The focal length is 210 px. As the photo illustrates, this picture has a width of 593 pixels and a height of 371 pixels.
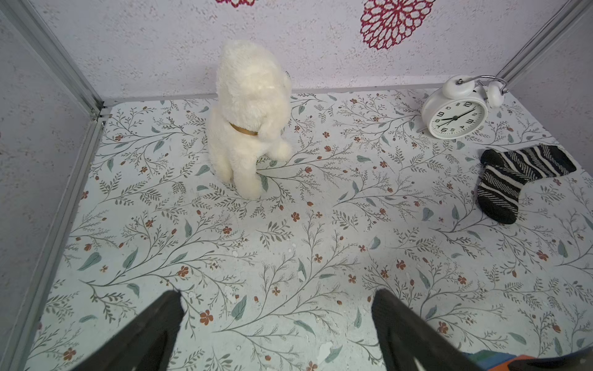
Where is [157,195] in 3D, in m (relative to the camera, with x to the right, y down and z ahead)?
(-0.234, 0.020, 0.389)

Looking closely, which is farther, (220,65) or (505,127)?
(505,127)

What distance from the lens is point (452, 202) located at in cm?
42.5

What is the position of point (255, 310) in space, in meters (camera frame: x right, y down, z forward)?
(-0.041, 0.180, 0.315)

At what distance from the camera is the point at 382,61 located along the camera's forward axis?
1.818 feet

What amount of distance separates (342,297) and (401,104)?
1.599 feet

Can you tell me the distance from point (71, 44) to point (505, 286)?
3.016ft

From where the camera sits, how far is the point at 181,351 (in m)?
0.286

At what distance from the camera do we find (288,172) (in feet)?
1.420

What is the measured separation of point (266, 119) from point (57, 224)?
1.346ft

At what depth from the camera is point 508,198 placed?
16.87 inches

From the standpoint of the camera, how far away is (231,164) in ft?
1.206

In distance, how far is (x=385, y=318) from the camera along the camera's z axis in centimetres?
8.5

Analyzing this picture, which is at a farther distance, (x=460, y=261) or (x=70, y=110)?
(x=70, y=110)

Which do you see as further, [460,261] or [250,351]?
[460,261]

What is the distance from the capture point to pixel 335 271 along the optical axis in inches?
13.67

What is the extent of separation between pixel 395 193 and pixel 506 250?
8.42 inches

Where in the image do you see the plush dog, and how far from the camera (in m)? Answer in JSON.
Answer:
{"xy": [250, 119], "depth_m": 0.281}
